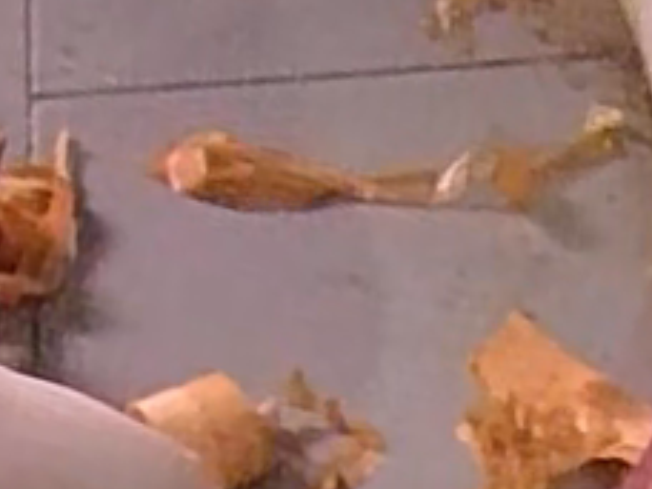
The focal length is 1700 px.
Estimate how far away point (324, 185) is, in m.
0.946
